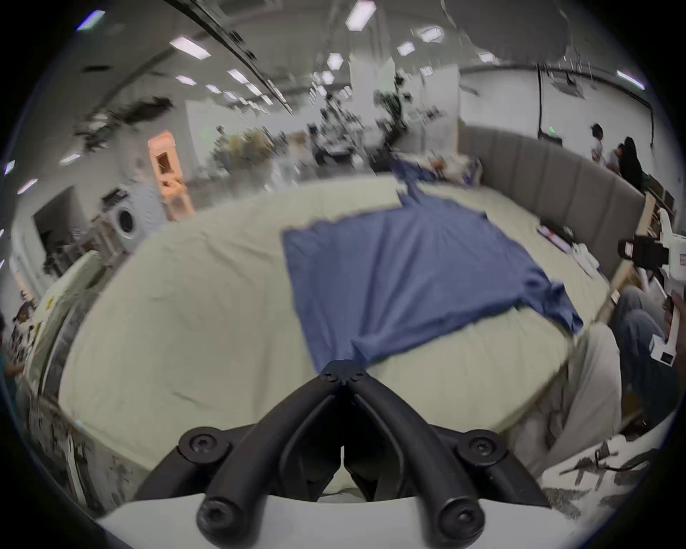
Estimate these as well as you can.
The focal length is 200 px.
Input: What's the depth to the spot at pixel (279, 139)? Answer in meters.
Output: 5.432m.
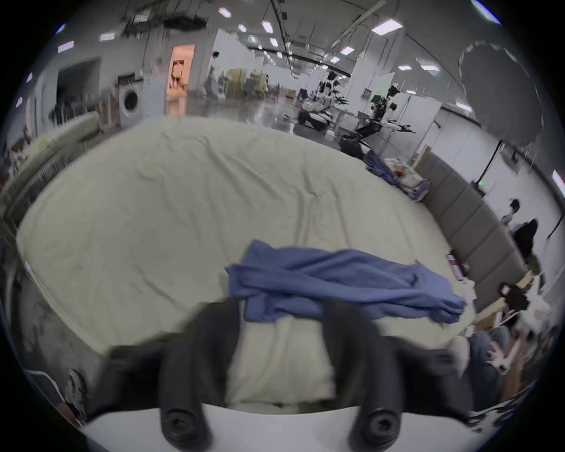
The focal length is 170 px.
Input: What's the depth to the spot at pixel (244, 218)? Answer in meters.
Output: 0.351m.
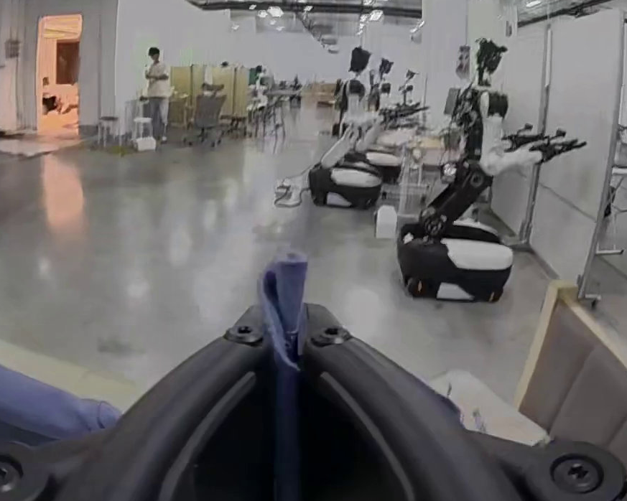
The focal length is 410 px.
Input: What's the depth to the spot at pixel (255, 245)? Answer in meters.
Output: 3.088m.
